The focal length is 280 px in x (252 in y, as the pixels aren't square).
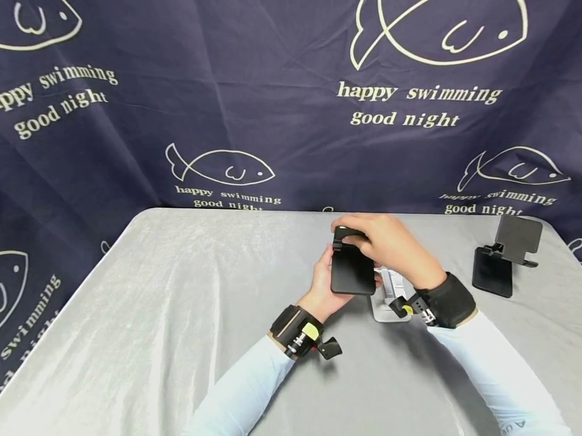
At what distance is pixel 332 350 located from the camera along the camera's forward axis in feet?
1.24

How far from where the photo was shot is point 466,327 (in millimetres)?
320

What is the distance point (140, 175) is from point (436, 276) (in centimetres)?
67.2

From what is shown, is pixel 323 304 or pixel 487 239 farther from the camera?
pixel 487 239

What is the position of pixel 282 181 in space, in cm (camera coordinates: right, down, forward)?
(-1.8, -8.8, 62.2)

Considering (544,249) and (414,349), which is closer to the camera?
(414,349)

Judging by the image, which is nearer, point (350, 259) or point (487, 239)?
point (350, 259)

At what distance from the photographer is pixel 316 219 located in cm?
68.8

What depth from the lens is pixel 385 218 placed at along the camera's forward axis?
0.37m

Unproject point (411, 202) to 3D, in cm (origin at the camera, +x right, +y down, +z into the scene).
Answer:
(30.0, -4.3, 67.8)

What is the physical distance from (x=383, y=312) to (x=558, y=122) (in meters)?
0.51

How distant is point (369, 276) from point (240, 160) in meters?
0.36

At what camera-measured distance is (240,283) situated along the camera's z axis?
0.57 m

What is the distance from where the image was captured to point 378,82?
0.43m

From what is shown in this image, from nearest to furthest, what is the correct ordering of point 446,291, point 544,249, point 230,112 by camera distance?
point 446,291 < point 230,112 < point 544,249

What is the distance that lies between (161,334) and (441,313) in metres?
0.44

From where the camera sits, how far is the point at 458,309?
1.032 feet

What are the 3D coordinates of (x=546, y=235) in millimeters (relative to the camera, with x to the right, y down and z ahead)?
(589, 44, 594)

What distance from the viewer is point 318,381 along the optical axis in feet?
1.41

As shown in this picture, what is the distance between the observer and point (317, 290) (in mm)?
438

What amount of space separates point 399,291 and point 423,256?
0.20 meters

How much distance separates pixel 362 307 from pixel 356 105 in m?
0.39

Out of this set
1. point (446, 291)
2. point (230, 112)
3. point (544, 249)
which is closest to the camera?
point (446, 291)
